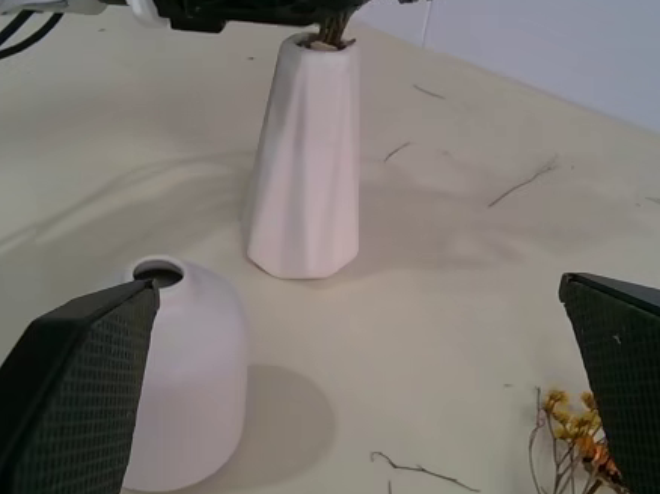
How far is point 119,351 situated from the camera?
0.274 feet

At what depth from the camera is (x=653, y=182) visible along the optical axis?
57.2cm

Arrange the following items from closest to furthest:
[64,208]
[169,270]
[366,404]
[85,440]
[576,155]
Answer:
[85,440] < [169,270] < [366,404] < [64,208] < [576,155]

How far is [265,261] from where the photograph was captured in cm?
37.8

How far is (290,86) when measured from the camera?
326mm

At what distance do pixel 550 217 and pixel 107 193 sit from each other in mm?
352

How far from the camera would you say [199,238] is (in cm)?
41.0

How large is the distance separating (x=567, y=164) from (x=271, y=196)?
34.7 cm

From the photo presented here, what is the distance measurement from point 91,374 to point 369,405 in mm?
254

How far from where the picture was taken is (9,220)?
397 millimetres

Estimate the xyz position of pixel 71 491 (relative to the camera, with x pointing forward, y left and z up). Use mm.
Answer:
(67, 30, -28)

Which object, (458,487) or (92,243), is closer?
(458,487)

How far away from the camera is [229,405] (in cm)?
24.4

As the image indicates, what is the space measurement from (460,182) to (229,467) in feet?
1.095

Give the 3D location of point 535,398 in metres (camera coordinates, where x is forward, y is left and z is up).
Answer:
(0.330, -0.113, -0.083)

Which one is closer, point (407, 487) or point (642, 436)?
point (642, 436)

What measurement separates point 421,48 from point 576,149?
0.973 ft

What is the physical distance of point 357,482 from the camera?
0.905 ft

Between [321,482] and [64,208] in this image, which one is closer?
[321,482]

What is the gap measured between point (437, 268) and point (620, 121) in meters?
0.414

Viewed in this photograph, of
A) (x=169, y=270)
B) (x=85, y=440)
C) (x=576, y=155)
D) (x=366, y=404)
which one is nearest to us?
(x=85, y=440)

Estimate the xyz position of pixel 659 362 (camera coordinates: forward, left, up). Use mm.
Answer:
(76, -42, -15)

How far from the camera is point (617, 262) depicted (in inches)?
17.86
